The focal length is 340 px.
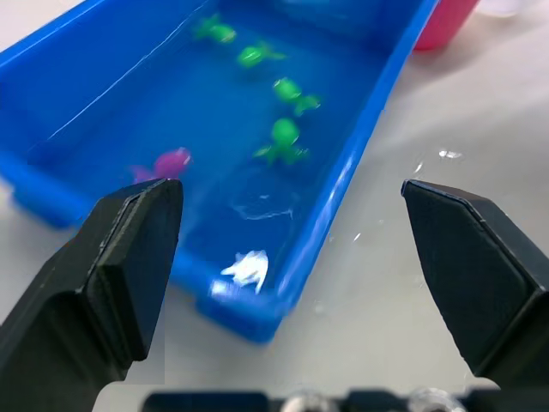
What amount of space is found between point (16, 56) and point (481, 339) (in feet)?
0.761

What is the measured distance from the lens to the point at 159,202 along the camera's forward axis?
78 millimetres

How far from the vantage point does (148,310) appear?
0.070m

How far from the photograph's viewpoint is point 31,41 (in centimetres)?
18.0

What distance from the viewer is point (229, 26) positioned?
294 mm

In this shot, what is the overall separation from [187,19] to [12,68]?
151 millimetres

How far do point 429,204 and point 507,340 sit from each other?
0.116 ft

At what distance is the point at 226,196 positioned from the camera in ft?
0.706

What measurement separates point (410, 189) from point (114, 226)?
3.04 inches

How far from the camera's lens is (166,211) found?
8.6 centimetres

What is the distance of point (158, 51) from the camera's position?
10.48 inches

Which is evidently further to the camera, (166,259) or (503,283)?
(166,259)

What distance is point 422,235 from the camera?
9.0cm

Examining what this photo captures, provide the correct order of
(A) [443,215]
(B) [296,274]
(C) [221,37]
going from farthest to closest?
(C) [221,37]
(B) [296,274]
(A) [443,215]

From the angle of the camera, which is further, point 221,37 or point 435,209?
point 221,37

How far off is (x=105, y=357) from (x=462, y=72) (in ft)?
1.284

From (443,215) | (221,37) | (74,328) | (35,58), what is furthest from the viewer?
(221,37)

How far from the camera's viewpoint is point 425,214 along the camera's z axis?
88 mm

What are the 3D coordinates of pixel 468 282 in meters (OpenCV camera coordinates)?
(0.041, 0.016, 0.070)

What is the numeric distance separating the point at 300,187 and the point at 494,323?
163 millimetres

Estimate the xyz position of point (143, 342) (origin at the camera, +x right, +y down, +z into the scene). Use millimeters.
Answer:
(-26, 28, 67)

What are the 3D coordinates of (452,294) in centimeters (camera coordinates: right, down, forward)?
(4.1, 2.0, 7.5)

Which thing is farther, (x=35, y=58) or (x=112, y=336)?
(x=35, y=58)
